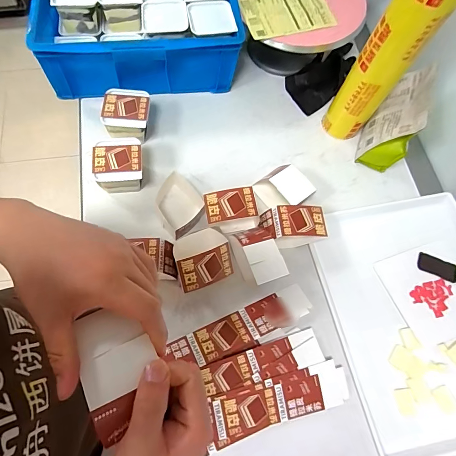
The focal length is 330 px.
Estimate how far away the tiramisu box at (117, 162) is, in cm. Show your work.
Edges: (117, 138), (117, 192)
Physical size ≈ 11.0 cm
Size in the image = 192 - 138 = 54 px
Distance = focal length × physical size / size in the image = 330 × 11.0 / 54 = 67.2 cm
